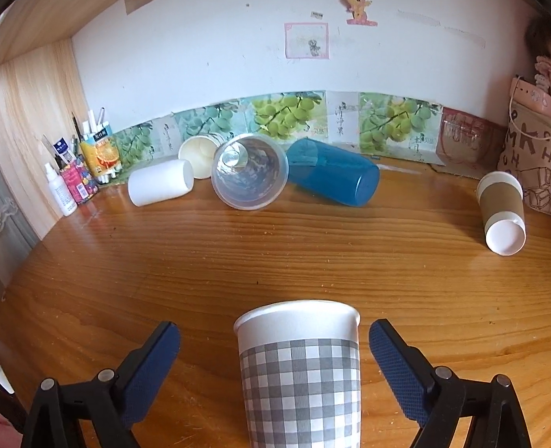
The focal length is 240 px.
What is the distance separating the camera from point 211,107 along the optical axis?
42.8 centimetres

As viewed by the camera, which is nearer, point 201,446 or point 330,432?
point 330,432

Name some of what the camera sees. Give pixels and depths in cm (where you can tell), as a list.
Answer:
- blue plastic tumbler (333, 176): 25.7 cm
- printed sleeve (502, 202)
- cream paper cup (199, 159): 36.7 cm
- patterned fabric bag (540, 173)
- wooden desk (201, 259): 23.9 cm
- plain white cup (161, 182): 31.9 cm

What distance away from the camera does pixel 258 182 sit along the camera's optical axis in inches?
12.07

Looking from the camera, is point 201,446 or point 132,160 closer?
point 201,446

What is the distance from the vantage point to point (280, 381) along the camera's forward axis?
0.279 ft

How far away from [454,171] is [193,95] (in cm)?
50.5

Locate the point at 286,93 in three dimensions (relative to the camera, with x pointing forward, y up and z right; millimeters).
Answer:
(395, 237, 20)

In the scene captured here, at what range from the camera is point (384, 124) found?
388mm

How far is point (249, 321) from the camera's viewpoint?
4.21 inches

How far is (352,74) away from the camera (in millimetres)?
348

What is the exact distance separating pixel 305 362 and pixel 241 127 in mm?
449

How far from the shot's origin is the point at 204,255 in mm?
244

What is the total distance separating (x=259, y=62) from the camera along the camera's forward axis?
366 millimetres

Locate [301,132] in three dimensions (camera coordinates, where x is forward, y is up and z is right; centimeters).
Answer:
(43.8, 17.6, 4.9)

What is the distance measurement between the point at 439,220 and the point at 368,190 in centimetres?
9.8

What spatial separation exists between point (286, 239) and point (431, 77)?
389 millimetres

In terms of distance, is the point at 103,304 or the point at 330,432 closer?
the point at 330,432
